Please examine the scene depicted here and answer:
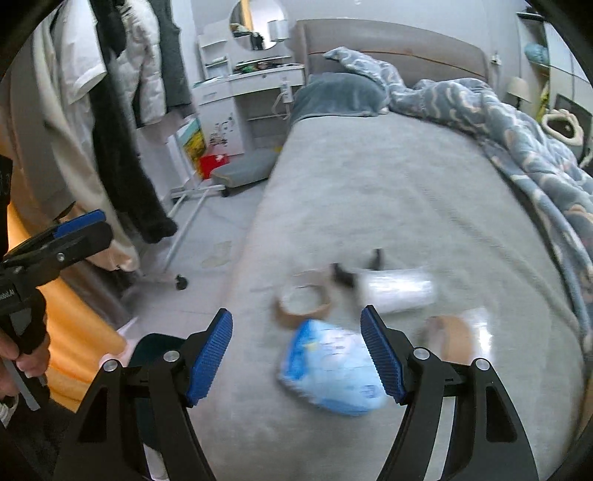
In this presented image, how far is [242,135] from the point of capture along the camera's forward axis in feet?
4.78

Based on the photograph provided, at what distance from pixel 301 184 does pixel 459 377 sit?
355 millimetres

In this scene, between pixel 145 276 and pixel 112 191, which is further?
pixel 145 276

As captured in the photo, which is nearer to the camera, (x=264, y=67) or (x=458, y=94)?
(x=458, y=94)

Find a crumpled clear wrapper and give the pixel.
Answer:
(396,291)

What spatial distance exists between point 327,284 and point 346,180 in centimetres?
21.2

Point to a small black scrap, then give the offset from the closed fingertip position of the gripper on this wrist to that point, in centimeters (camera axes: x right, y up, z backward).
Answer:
[342, 276], offset (4.2, 1.2, -7.7)

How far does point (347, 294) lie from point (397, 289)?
49 mm

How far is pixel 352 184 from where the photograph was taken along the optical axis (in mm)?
344

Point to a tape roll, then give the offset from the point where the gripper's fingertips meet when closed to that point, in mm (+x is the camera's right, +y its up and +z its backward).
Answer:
(304, 298), offset (7, -9, -78)

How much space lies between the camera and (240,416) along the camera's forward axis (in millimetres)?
135

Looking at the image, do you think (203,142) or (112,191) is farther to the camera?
(203,142)

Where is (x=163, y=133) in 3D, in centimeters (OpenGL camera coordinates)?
(-66.2, 58.0, -88.7)

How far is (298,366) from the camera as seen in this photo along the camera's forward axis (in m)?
0.14

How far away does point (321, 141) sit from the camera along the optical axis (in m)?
0.51

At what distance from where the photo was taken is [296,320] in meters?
0.18

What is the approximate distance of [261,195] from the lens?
1.21m

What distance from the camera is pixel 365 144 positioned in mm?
475

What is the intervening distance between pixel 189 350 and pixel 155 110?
1.04 m

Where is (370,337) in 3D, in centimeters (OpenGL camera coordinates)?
(3.5, -4.2, -9.7)
